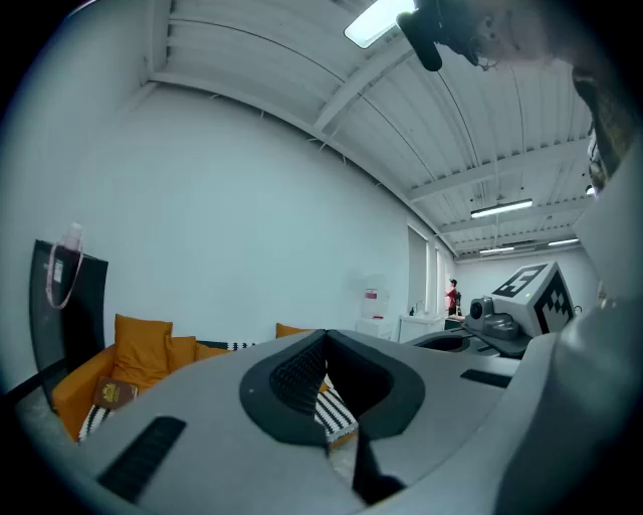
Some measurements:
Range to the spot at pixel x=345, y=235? 157.5 centimetres
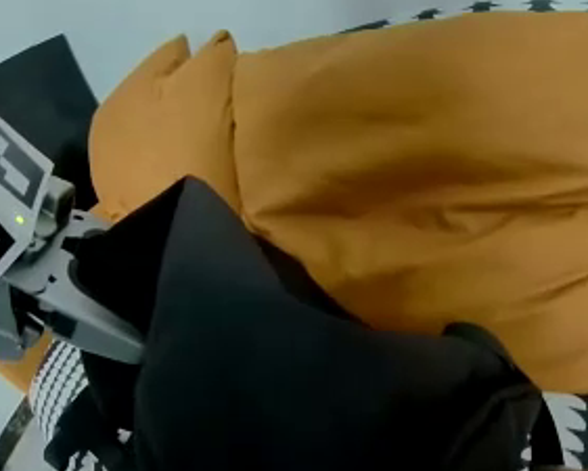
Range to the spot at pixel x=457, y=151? 22.5 centimetres
